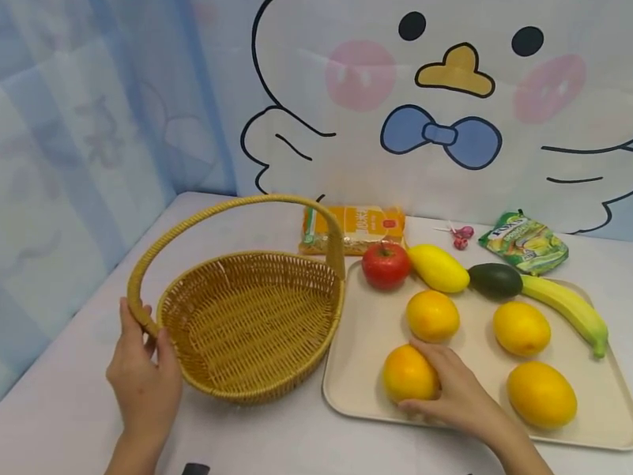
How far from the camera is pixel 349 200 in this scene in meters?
0.816

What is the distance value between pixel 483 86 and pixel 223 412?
0.644 metres

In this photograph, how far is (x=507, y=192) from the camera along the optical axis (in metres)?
0.723

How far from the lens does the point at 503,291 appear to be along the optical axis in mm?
609

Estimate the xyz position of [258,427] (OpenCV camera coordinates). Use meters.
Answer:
(-0.072, 0.265, 0.494)

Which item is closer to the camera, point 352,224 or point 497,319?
point 497,319

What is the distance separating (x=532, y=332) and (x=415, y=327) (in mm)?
163

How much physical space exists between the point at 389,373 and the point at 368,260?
0.680 feet

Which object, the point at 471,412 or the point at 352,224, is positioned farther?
the point at 352,224

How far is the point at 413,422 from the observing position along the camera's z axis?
1.597ft

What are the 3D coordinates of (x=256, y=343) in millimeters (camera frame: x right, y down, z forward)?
(-88, 174, 582)

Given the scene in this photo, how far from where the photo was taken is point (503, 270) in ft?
1.985

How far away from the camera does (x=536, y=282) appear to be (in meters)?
0.613

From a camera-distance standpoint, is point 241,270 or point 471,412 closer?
point 471,412

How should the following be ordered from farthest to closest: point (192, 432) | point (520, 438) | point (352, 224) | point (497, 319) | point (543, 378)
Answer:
point (352, 224), point (497, 319), point (192, 432), point (543, 378), point (520, 438)

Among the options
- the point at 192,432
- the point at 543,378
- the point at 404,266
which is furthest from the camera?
the point at 404,266

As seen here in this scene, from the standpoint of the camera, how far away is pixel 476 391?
42.4 cm

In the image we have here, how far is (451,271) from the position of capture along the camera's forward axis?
61.0 centimetres

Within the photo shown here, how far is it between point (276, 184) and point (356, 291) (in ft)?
1.070

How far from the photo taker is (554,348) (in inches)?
21.63

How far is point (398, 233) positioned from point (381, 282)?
14.3 cm

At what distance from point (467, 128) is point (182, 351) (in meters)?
0.586

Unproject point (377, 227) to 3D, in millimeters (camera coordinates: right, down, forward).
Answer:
(120, -21, 734)
